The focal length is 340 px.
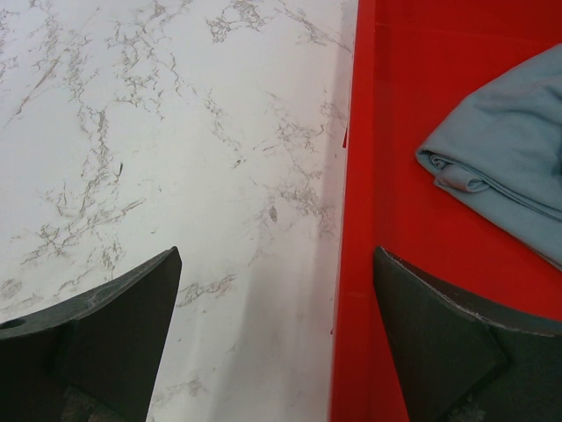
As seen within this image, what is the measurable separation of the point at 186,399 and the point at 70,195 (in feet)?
0.556

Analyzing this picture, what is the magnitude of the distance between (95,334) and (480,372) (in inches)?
3.42

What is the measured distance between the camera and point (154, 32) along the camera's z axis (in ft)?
1.218

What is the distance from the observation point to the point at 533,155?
0.249 meters

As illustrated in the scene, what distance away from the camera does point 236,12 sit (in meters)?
0.397

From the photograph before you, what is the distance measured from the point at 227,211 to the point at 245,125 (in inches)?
3.49

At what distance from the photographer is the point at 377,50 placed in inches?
13.96

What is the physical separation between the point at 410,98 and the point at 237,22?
0.213 m

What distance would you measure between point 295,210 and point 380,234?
62mm

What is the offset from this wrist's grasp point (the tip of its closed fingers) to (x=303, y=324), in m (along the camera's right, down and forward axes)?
(0.016, 0.047, 0.058)

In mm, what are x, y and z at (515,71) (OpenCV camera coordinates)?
(214, -127, 309)

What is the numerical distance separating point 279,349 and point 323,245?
7.4 centimetres

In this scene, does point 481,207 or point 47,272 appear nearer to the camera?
point 47,272

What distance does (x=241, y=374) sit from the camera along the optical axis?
0.626 ft

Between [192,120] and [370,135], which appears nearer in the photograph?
[370,135]

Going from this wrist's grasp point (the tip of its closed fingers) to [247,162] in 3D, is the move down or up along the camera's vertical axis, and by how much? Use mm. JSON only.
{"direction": "up", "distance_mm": 60}

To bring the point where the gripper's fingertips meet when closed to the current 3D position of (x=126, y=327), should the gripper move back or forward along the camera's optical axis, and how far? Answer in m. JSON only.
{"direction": "back", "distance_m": 0.051}

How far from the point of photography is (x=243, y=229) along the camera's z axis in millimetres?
241

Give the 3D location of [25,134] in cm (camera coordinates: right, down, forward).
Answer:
(-21.4, -6.5, 28.6)

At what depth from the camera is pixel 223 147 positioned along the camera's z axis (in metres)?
0.283

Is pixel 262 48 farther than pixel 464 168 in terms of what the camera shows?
Yes

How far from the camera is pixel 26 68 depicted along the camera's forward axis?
0.333m

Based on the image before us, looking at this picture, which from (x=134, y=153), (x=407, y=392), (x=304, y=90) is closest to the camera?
(x=407, y=392)

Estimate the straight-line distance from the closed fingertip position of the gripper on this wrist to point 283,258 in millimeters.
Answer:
82

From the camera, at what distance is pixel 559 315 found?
8.30 inches

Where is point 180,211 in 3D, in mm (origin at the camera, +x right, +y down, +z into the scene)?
(-71, 0, 248)

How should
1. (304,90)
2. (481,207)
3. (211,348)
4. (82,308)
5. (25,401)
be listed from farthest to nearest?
(304,90) > (481,207) > (211,348) > (82,308) > (25,401)
